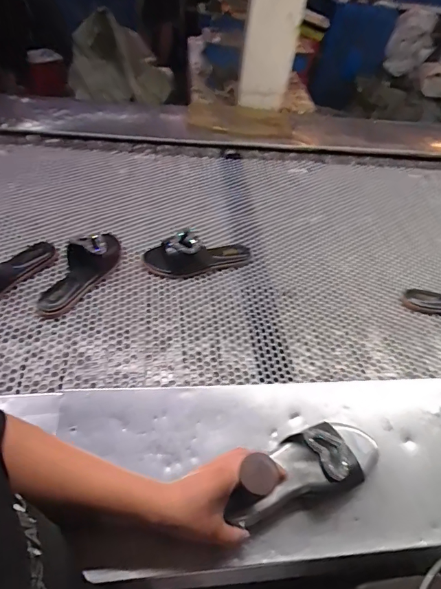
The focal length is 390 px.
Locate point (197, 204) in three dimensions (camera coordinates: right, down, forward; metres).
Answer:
(-0.071, -0.275, 1.184)

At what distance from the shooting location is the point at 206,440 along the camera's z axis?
1.859 ft

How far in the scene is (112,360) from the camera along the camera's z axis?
2.221 ft

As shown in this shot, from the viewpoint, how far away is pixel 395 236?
1008mm

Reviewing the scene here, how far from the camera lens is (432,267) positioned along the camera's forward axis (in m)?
0.94

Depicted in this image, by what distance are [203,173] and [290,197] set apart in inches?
11.20

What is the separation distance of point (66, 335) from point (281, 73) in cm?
111.2

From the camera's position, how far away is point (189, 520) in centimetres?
43.8

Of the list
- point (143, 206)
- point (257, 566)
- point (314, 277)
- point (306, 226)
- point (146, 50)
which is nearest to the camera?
point (257, 566)

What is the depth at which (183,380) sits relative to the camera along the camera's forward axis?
2.192 feet

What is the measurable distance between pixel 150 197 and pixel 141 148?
0.16 m

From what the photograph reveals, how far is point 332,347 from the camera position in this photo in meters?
0.75

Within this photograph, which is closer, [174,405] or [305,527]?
[305,527]

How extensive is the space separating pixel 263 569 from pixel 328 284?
0.57m

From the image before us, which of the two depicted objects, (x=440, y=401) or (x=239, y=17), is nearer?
(x=440, y=401)

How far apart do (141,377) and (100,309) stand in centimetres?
16.7

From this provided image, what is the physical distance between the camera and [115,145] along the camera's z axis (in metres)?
1.23

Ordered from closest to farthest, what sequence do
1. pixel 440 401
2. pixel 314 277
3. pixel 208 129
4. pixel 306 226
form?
pixel 440 401
pixel 314 277
pixel 306 226
pixel 208 129

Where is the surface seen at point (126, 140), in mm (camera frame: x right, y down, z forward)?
(-306, -502, 1261)

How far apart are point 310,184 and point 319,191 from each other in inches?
1.68

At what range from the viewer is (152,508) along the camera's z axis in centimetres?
43.8

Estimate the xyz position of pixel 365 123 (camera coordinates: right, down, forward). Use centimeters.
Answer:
(49.5, -58.2, 131.5)

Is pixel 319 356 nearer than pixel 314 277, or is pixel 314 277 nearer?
pixel 319 356
